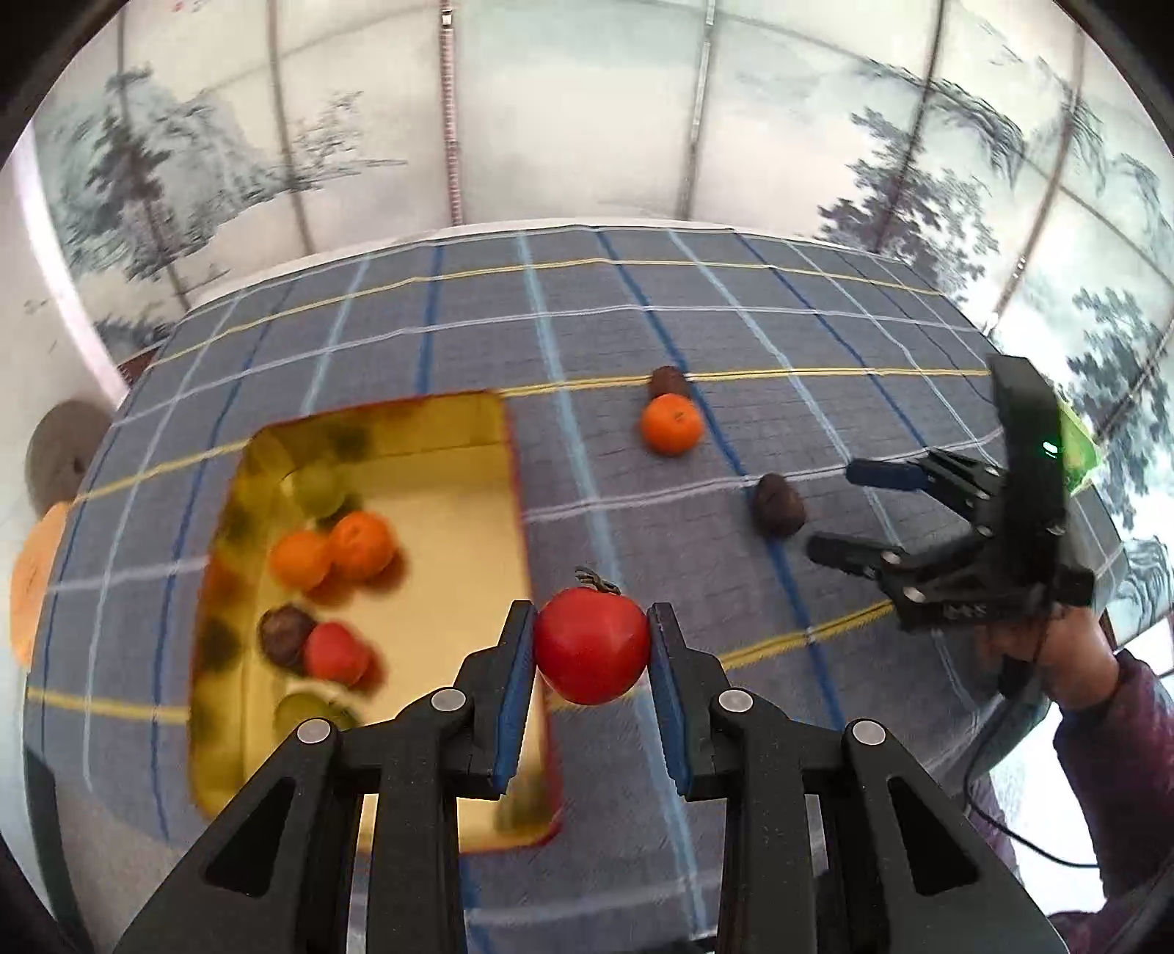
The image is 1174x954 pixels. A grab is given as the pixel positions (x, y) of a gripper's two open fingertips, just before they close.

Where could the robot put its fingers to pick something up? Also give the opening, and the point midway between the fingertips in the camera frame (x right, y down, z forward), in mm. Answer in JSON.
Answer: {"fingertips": [[292, 500], [363, 503]], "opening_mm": 58, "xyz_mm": [-169, 3, 256]}

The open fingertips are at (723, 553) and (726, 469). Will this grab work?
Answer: No

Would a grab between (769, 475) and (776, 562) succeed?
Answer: Yes

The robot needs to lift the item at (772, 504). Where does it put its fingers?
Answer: [[734, 490], [810, 543]]

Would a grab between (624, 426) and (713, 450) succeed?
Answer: Yes

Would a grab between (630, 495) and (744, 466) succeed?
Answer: No

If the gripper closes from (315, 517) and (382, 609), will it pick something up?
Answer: No

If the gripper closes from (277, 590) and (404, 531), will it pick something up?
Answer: Yes

